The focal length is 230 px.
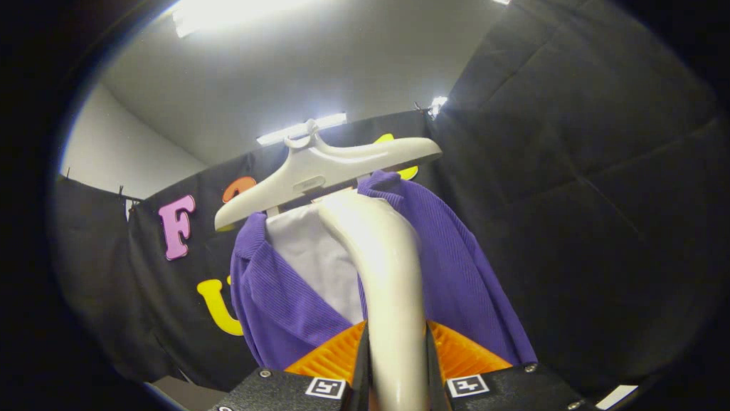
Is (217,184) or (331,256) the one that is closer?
(331,256)

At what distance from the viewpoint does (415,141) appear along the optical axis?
0.34 m

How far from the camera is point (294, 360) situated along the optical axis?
0.23m

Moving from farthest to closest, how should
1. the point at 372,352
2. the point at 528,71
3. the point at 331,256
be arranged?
1. the point at 528,71
2. the point at 331,256
3. the point at 372,352

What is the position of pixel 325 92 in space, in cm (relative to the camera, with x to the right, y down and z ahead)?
(-45.5, -137.3, 220.2)

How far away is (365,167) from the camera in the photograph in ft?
1.07

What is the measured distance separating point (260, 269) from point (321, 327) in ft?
0.35

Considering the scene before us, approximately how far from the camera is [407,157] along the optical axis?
0.33m

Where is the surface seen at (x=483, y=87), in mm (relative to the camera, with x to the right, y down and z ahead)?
(417, -516, 678)

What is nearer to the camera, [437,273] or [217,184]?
[437,273]

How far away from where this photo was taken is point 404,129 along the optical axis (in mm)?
1117

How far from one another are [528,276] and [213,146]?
3.11 m

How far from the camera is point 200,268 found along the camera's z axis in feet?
2.63

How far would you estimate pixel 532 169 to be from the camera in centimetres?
57.3

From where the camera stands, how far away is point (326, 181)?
32.3 cm

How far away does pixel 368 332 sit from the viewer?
0.11 m

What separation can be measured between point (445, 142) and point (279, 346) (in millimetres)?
1134

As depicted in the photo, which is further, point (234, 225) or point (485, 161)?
point (485, 161)

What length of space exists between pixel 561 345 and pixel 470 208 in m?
0.77

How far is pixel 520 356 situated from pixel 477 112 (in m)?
0.90

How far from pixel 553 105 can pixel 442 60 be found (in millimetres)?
2226

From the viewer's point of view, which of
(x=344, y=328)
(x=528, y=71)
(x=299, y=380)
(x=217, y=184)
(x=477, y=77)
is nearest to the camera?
(x=299, y=380)

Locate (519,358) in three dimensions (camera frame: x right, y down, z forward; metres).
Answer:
(0.189, 0.222, 0.182)
